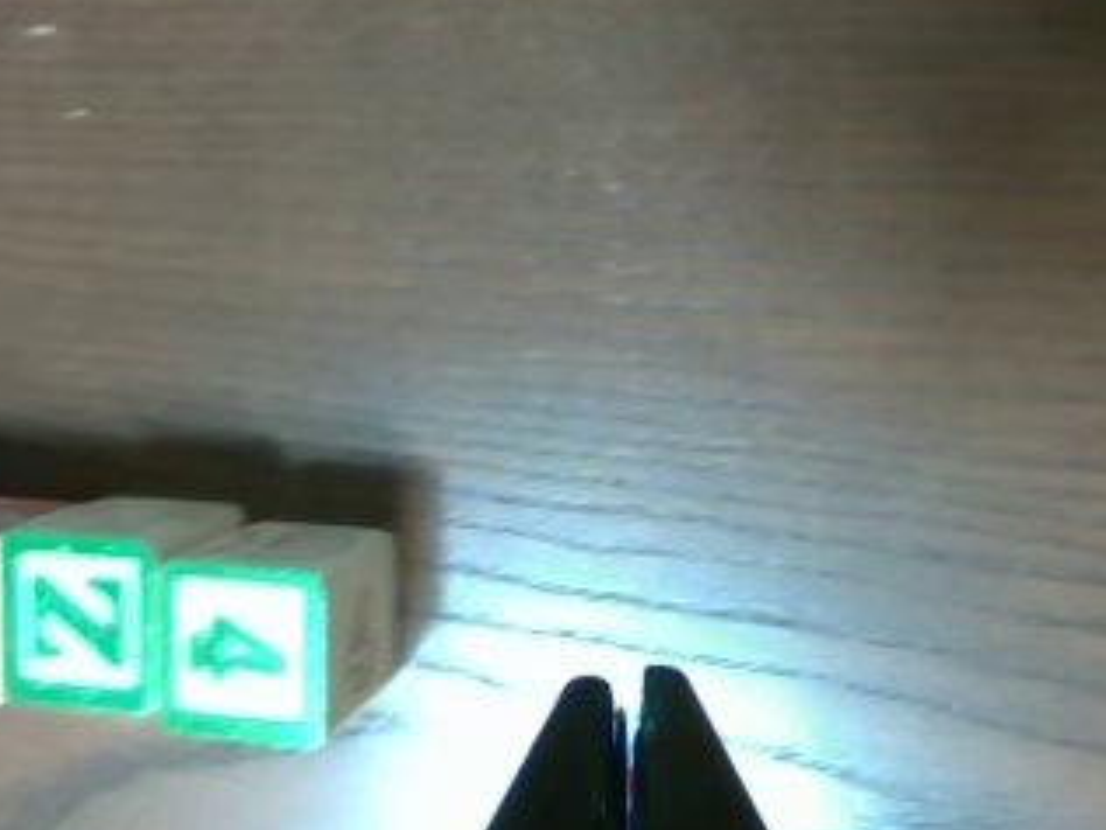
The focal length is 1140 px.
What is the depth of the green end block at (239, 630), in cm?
18.9
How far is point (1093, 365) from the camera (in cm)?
18.2
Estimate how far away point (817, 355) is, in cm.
19.1
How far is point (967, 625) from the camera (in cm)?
18.8
